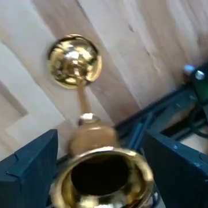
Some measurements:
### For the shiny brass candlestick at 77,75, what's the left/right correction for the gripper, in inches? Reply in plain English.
Centering the tool tip on the shiny brass candlestick at 77,75 calls for a sideways translation of 0.8 inches to the left.

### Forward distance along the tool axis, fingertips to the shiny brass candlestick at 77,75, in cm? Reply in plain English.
The forward distance from the fingertips along the gripper's axis to the shiny brass candlestick at 77,75 is 13.3 centimeters.

